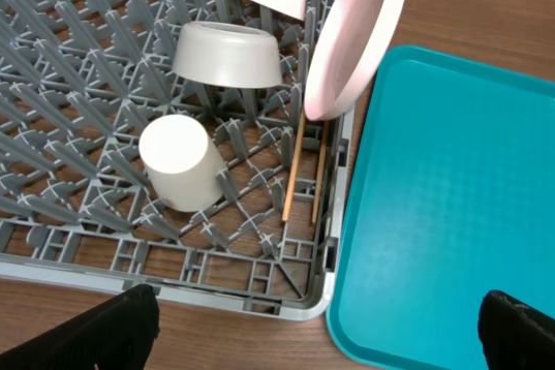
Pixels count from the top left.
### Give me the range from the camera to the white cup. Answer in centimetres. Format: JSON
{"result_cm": 27.9}

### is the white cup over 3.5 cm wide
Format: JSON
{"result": true}

